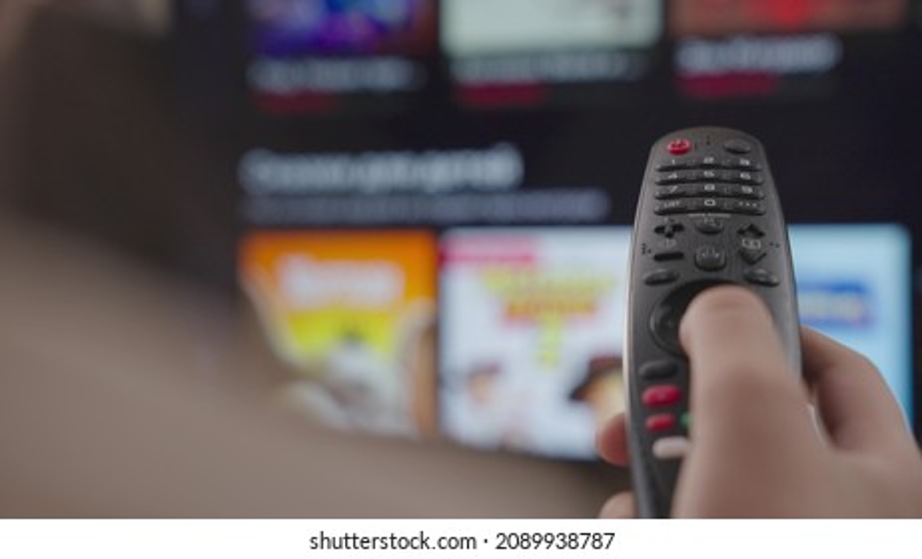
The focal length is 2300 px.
How far do you reckon the remote control at (x=685, y=260) is from the spot at pixel (x=721, y=236)? Reply in plain English.
Answer: It's about 1.5 centimeters.
Looking at this photo, what's the depth of the remote control at (x=685, y=260)? Reply in plain English.
Answer: Depth: 70.0 centimeters.
What is the distance between the spot at pixel (x=741, y=458) and the spot at pixel (x=701, y=334), measured point to point? Reply in plain English.
Answer: That's roughly 3.8 centimeters.
Tell me the distance from the camera to the spot at pixel (x=737, y=194). Reply in plain English.
Answer: 71.7 centimeters.
Looking at this photo, what's the depth of the spot at pixel (x=721, y=236)? Reply in plain English.
Answer: The camera is 70.6 centimeters from the spot at pixel (x=721, y=236).
Give the depth of the spot at pixel (x=741, y=458) relative to the camera. Reply in plain English.
Answer: About 63.8 centimeters.
Quick one: depth of the spot at pixel (x=701, y=334)? Reply in plain English.
Answer: Its depth is about 65.2 centimeters.
